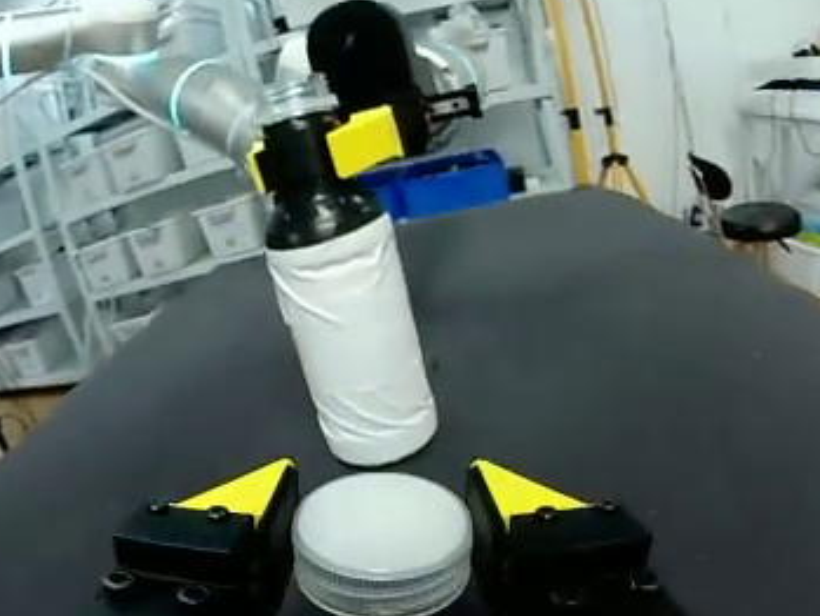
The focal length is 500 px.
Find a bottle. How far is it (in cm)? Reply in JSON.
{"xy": [332, 233], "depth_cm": 21.1}
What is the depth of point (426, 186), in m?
1.82
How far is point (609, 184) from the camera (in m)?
1.96
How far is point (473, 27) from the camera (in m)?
1.53
